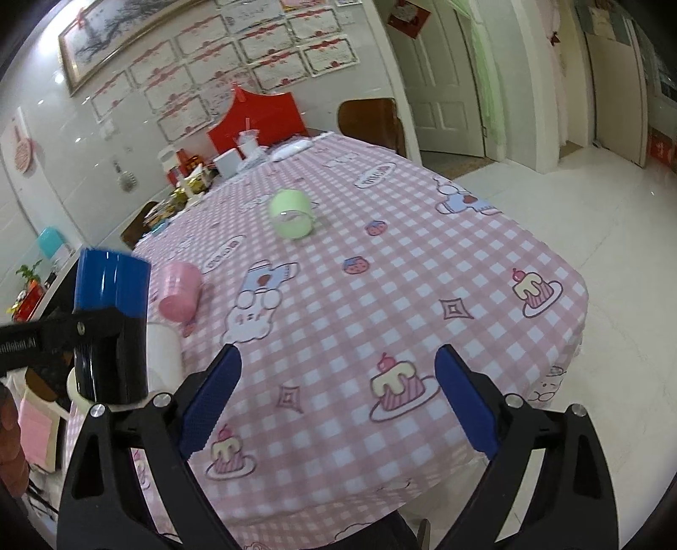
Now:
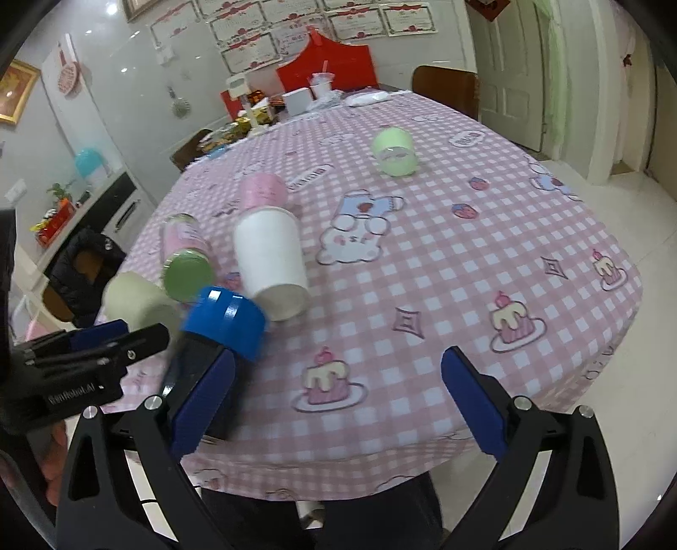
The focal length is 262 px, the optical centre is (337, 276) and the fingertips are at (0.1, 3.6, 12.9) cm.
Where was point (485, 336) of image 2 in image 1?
[364, 405]
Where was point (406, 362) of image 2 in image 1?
[286, 437]
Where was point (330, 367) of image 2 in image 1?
[228, 442]
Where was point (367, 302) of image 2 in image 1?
[256, 380]
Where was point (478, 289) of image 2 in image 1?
[360, 354]
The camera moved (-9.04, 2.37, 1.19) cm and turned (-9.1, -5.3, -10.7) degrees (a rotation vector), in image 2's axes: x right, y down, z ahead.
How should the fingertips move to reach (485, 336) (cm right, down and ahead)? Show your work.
In image 1: (364, 405)
Lens distortion: too large to triangulate
Depth by eye ~ 17.0 cm
Right of the camera ~ 11.0 cm
Down from the camera ~ 4.5 cm
Offset = (right, down, depth) - fingertips = (11.0, 4.5, 17.0) - (0.1, 3.6, 12.9) = (10.9, 0.9, 4.1) cm
Between the fingers? no
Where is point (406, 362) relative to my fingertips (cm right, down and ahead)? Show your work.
In image 1: (286, 437)
Lens distortion: too large to triangulate
Depth by eye ~ 17.7 cm
Right of the camera ~ 5.0 cm
Down from the camera ~ 6.2 cm
Offset = (right, down, depth) - fingertips = (5.0, 6.2, 17.7) - (0.1, 3.6, 12.9) = (4.9, 2.6, 4.8) cm
Between the fingers? no
